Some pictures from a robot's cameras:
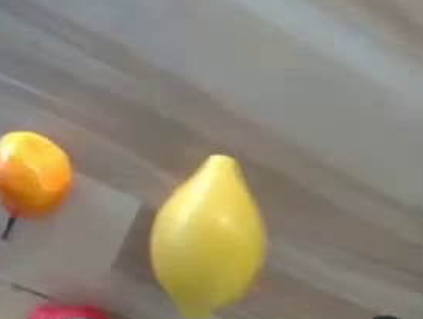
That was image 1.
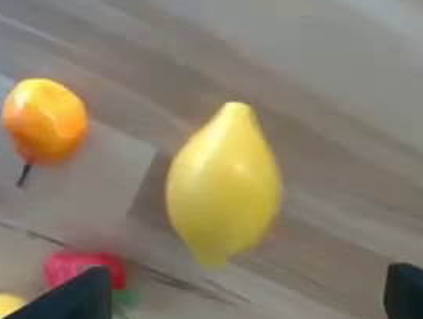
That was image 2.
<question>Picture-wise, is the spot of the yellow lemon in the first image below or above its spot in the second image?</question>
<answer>below</answer>
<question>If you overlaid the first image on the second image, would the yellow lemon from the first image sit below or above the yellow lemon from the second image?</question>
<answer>below</answer>
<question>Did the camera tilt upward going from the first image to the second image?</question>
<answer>no</answer>
